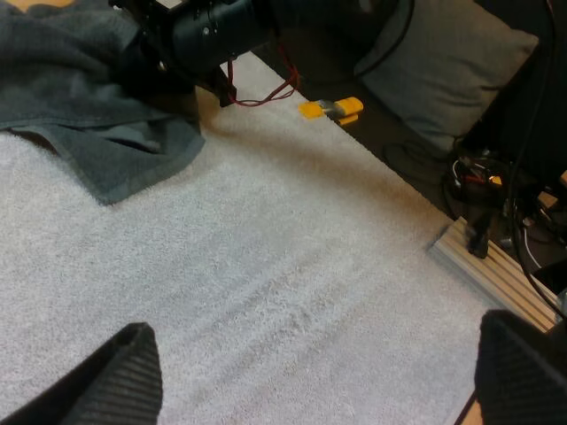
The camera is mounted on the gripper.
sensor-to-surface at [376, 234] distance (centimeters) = 63.6
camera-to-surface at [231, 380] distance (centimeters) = 43.6
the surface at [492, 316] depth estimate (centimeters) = 9.5
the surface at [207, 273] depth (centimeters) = 49.9
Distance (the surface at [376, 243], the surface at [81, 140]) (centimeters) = 33.2
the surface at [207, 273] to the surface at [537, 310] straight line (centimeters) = 38.1
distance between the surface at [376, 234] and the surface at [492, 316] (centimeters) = 54.5
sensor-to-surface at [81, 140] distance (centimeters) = 51.3
